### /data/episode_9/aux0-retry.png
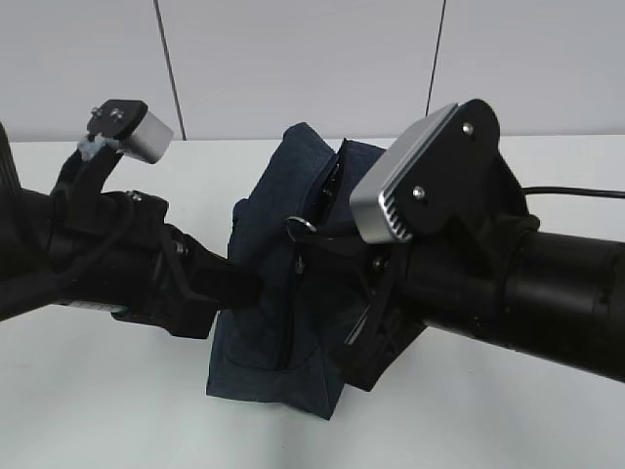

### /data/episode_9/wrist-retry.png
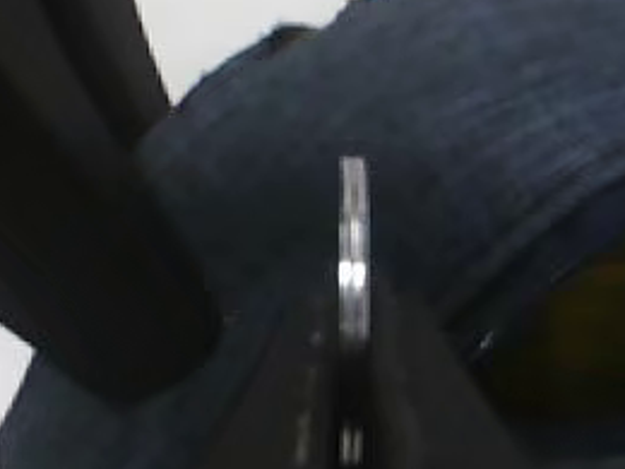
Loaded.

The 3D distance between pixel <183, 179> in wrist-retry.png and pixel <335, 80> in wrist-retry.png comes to 2.1 centimetres.
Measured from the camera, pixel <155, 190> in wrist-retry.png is 13.8 centimetres away.
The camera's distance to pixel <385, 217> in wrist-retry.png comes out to 12.4 centimetres.
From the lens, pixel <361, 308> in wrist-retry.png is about 11.2 centimetres away.
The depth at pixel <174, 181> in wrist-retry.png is 13.7 centimetres.
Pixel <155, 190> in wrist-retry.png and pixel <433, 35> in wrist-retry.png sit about 3.7 centimetres from each other.
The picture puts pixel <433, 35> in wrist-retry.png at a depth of 12.9 centimetres.
